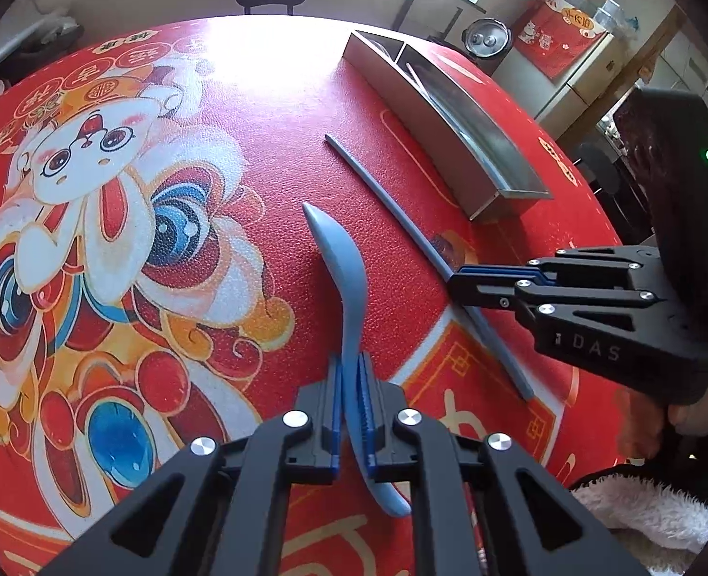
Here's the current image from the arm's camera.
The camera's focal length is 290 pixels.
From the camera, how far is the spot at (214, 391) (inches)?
4.2 inches
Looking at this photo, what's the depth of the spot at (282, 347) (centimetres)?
12.6 centimetres
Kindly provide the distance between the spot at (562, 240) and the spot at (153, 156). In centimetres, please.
38.9 centimetres
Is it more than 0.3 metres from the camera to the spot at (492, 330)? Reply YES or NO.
NO
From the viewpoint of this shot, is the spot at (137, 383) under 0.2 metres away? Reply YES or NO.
YES
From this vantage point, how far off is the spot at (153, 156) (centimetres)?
14.1 centimetres
